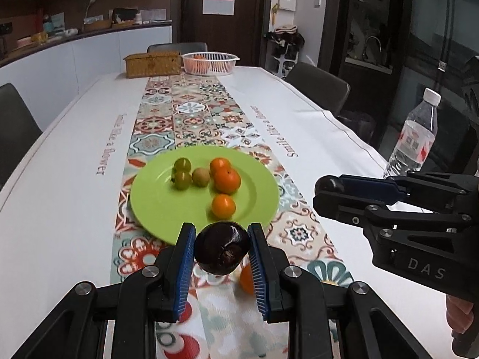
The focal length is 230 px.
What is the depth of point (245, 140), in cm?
48.9
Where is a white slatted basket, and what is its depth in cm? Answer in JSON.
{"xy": [196, 62], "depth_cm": 89.8}
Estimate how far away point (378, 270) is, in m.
0.237
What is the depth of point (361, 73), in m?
1.822
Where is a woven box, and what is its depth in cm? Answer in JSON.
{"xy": [150, 64], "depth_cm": 89.1}
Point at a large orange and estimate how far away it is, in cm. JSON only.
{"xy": [226, 179], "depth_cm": 33.0}
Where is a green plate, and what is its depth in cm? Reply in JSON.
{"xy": [161, 207], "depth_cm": 30.8}
